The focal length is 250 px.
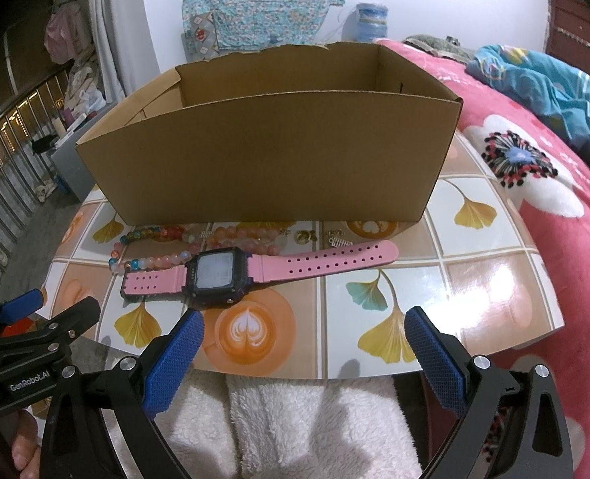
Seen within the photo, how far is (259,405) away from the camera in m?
0.128

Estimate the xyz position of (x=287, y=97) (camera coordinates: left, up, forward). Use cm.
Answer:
(0.5, 7.6, 11.6)

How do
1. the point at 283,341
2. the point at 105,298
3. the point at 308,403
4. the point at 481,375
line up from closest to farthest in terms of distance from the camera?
the point at 481,375, the point at 308,403, the point at 283,341, the point at 105,298

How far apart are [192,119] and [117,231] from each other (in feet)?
0.605

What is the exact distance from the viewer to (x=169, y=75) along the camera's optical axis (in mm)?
261

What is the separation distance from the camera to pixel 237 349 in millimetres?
149

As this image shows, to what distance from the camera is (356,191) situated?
174 mm

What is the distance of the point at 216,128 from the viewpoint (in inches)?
5.30

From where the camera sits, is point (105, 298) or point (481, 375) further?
point (105, 298)

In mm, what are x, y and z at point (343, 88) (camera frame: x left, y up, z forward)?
(-68, 220, 304)

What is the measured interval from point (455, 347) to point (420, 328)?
0.77 inches

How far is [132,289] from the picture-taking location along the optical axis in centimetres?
16.8

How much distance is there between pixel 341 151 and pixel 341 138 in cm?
1.0

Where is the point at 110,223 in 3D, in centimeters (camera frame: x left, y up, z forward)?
(22.7, 2.0, 23.9)

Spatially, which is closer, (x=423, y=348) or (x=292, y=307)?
(x=423, y=348)

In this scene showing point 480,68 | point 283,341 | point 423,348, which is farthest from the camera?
point 480,68

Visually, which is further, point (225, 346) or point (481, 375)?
point (225, 346)

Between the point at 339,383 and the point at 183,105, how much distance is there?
40.6 cm

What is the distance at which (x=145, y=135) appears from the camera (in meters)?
0.137

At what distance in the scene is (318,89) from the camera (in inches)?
12.12

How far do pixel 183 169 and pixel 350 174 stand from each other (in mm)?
121

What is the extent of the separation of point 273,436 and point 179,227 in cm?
18.9

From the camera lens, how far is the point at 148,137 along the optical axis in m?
0.138
